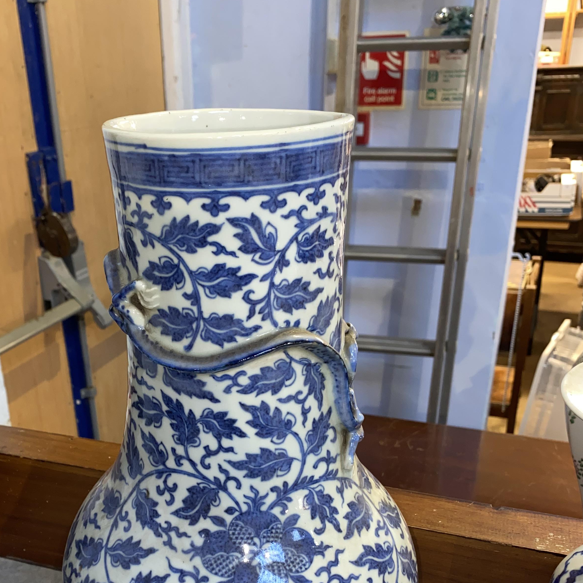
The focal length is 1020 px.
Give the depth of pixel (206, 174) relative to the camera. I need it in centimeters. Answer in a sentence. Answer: Pixel (206, 174) sits 53.4 centimeters from the camera.
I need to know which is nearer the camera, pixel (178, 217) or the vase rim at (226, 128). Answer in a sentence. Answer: Checking pixel (178, 217) against the vase rim at (226, 128), the one with less depth is pixel (178, 217).
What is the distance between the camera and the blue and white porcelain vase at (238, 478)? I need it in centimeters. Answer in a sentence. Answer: Along the camera's viewing axis, the blue and white porcelain vase at (238, 478) is 59.3 centimeters out.
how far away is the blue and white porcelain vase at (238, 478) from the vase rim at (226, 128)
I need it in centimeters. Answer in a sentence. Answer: The Euclidean distance from the vase rim at (226, 128) to the blue and white porcelain vase at (238, 478) measures 21.8 centimeters.
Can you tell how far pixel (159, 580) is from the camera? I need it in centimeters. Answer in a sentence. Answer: The z-distance from the camera to pixel (159, 580) is 59.8 centimeters.
